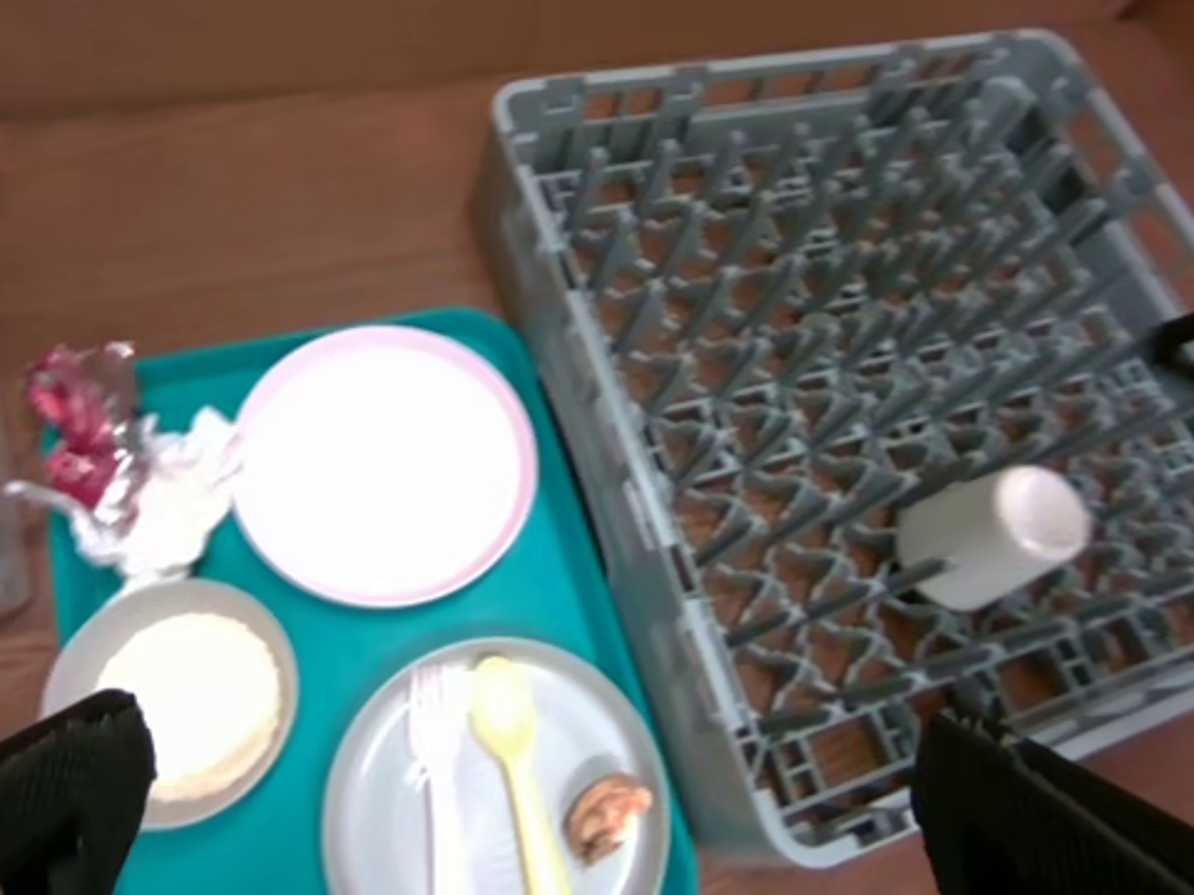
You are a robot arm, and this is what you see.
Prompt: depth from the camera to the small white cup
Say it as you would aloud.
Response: Forty-four centimetres.

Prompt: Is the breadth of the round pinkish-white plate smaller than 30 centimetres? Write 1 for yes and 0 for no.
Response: 1

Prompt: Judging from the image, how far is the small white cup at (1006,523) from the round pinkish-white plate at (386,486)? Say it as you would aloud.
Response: Thirty-six centimetres.

